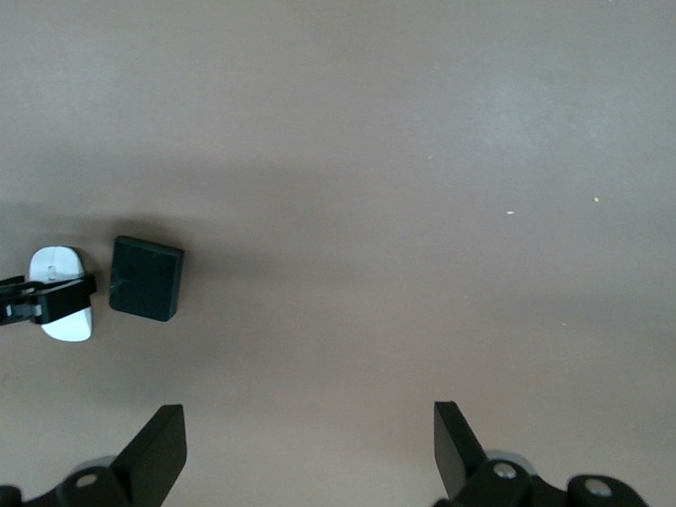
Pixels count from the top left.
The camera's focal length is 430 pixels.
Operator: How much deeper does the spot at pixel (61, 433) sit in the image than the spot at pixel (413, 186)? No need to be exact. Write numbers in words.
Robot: Eleven centimetres.
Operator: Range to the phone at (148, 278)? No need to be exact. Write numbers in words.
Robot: Forty-five centimetres.
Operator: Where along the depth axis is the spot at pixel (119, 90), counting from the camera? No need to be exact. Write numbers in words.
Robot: Forty-two centimetres.
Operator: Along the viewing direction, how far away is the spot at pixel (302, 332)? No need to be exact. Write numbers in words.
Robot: Forty-seven centimetres.
